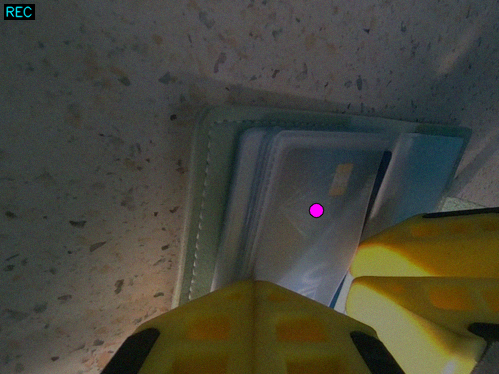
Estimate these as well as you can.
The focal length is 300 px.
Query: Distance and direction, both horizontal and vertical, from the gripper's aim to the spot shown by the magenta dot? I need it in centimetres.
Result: Right by 2.1 centimeters, up by 1.9 centimeters.
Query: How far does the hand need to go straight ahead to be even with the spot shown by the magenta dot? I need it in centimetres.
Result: 2.0 centimeters.
